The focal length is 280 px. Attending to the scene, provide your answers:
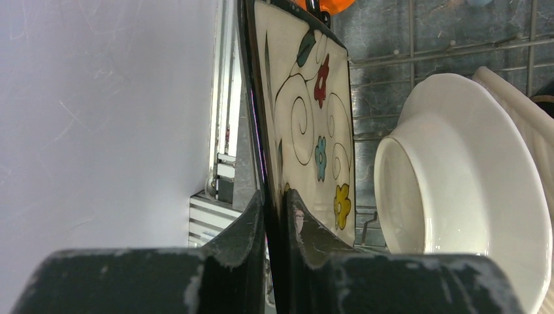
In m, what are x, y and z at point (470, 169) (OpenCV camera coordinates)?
(0.119, 0.007, 0.176)

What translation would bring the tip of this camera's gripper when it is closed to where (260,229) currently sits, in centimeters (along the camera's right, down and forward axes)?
(-0.5, 0.5, -5.8)

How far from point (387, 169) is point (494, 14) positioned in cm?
21.6

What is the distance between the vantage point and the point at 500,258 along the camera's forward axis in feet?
0.539

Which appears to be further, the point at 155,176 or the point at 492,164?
the point at 155,176

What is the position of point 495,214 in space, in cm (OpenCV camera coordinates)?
(12.5, 3.3, 16.4)

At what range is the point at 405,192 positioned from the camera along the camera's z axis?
0.852 feet

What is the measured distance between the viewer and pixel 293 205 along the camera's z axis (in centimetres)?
11.0

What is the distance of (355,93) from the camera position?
0.377m

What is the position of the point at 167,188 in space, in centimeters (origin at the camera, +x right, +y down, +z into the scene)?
(-18.5, 5.0, 45.6)

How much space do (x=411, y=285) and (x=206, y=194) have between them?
52.0cm

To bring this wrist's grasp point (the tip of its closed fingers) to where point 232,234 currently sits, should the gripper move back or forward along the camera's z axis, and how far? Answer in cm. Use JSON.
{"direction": "back", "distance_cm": 6.4}

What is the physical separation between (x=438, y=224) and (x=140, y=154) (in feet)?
1.196

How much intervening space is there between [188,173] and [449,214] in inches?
16.40

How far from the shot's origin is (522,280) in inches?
6.14

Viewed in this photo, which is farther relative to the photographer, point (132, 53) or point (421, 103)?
point (132, 53)

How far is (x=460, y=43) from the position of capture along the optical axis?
0.325 metres

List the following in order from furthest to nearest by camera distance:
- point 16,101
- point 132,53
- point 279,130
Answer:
1. point 132,53
2. point 16,101
3. point 279,130

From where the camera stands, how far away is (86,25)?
0.942ft

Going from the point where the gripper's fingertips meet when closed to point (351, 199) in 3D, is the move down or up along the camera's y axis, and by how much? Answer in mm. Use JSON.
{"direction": "down", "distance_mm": 21}

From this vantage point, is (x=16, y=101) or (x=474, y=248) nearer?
(x=474, y=248)

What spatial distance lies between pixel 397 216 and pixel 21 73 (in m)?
0.366

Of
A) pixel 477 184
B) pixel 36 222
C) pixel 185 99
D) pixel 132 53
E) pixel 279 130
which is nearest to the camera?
pixel 279 130

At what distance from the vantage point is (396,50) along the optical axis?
13.74 inches

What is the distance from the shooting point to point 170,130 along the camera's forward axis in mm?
432

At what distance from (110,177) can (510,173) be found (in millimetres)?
395

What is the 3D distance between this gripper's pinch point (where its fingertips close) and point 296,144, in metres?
0.033
